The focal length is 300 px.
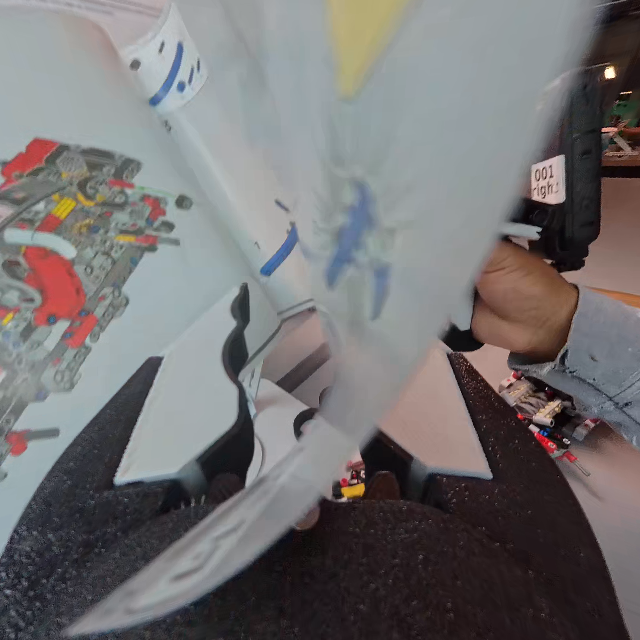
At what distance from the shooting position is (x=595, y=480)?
0.930 ft

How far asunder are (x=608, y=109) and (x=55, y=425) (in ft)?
19.474

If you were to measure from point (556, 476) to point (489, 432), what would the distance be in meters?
0.014

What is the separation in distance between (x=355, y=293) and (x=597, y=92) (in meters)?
0.240

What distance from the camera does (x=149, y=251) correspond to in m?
0.161

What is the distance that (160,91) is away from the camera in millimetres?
188

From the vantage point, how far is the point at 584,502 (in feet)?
0.884

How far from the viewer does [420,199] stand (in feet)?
0.142

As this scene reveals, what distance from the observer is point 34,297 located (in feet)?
0.436

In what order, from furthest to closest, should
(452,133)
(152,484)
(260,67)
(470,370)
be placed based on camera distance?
1. (260,67)
2. (470,370)
3. (152,484)
4. (452,133)

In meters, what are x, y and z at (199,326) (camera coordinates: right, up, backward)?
(-0.042, -0.002, -0.104)

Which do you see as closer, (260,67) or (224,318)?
(224,318)

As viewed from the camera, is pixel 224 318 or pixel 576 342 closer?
pixel 224 318

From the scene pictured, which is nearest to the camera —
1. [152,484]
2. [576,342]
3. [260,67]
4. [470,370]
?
[152,484]

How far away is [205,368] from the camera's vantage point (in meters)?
0.086

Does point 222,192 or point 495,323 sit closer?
point 222,192

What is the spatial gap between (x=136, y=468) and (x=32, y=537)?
0.017m

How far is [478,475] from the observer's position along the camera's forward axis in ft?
0.204

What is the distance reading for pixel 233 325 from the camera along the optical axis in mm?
104

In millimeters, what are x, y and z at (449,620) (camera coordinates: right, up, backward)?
(17, -40, -41)

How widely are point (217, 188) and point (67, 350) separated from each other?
5.19 inches

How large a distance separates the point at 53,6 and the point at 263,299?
205 millimetres

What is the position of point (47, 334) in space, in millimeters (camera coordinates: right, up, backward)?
(-124, -6, -135)
